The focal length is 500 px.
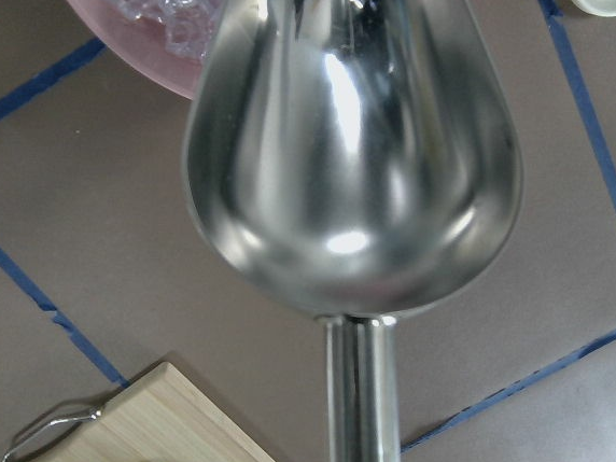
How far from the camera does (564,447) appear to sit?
0.460 m

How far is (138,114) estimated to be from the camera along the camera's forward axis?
0.319m

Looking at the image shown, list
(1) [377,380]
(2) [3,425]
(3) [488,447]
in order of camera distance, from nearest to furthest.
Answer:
(1) [377,380], (2) [3,425], (3) [488,447]

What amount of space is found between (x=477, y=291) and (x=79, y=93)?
0.316 meters

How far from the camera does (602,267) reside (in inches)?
15.46

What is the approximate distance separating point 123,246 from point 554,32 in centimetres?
32.3

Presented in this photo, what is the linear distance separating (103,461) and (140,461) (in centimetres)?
2.8

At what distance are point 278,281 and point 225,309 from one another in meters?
0.252

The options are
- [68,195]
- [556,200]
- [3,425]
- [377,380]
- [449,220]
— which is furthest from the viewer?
[3,425]

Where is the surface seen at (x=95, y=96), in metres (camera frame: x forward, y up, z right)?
(0.313, 0.084, -0.133)

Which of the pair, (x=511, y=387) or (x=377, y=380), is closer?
(x=377, y=380)

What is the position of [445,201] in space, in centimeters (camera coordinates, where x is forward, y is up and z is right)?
(14.1, 0.8, 3.9)

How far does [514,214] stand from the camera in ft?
0.504

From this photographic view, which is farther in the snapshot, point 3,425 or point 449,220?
point 3,425

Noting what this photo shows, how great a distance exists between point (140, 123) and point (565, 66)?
28.4cm

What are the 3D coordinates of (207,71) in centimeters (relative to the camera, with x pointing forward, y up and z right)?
(15.0, 4.8, -3.0)

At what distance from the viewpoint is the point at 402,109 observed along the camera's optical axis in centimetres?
14.2

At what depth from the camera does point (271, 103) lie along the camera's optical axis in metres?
0.142

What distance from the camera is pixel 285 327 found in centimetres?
38.6

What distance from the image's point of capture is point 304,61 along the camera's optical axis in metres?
0.144

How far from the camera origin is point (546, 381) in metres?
0.429

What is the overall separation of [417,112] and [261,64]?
47 millimetres

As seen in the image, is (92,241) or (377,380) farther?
(92,241)
